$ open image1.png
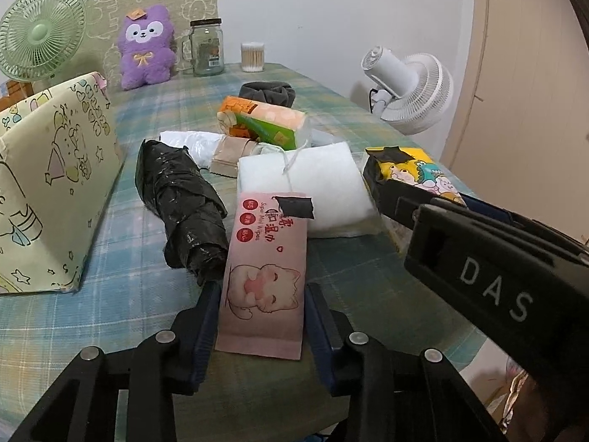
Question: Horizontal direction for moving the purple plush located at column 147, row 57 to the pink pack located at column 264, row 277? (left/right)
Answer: Right.

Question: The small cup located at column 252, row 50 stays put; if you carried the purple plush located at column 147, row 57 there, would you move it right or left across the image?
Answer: Right.

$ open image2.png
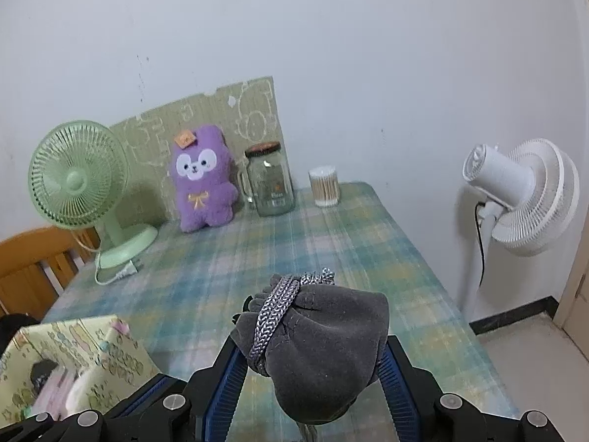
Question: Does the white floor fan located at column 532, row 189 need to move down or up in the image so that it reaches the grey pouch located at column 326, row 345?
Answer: Down.

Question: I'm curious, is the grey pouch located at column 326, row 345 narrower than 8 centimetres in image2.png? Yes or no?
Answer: Yes.

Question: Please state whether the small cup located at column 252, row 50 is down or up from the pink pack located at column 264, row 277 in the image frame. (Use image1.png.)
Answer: Up.

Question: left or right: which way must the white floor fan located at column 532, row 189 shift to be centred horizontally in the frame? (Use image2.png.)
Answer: Left.

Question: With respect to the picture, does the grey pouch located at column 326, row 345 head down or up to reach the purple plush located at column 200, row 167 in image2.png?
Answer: Up.

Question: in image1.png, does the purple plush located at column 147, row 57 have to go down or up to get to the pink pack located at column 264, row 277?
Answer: Down.

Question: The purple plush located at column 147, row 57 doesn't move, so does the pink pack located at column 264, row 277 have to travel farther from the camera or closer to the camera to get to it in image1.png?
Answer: Farther.

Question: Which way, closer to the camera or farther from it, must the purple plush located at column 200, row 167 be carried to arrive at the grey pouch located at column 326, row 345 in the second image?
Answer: Closer.

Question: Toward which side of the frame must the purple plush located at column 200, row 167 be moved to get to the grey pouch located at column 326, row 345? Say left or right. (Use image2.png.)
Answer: Right.

